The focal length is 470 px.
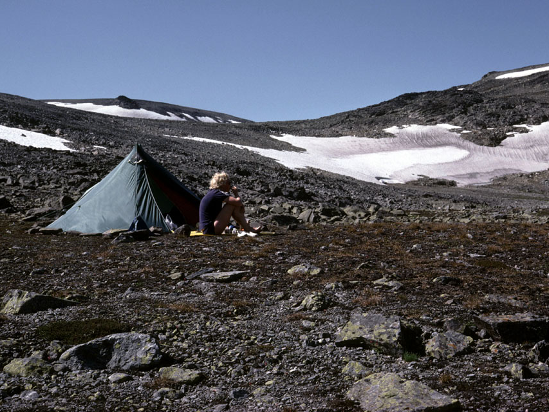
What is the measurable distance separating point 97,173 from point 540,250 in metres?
21.7

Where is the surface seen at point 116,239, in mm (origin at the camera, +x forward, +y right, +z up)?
(13393, -4483, -956)

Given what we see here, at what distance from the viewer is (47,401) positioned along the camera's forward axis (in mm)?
4611

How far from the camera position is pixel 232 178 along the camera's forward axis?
31299 mm

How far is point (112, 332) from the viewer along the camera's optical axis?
6.24 m

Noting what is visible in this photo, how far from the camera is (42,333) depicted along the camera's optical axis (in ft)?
20.0

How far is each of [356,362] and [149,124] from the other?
67029 millimetres

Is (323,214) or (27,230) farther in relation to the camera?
(323,214)

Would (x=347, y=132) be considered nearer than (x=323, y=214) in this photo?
No

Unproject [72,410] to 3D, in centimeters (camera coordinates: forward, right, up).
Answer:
(444, -190, -192)

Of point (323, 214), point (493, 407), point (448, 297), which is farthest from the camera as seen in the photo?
point (323, 214)

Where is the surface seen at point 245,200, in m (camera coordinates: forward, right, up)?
(25.24, -1.54, 0.29)

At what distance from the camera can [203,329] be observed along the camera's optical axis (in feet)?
21.3

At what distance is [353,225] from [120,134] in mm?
32924

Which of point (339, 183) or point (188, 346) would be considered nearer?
point (188, 346)

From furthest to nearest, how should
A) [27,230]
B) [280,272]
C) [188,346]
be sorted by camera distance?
[27,230], [280,272], [188,346]

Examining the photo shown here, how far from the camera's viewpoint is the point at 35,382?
16.4ft

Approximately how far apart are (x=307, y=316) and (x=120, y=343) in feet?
8.58

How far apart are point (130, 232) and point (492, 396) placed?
1121cm

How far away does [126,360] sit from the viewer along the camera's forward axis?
17.8ft

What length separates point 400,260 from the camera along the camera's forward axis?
35.0ft

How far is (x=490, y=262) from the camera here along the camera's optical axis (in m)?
10.2

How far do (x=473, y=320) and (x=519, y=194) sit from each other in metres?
40.9
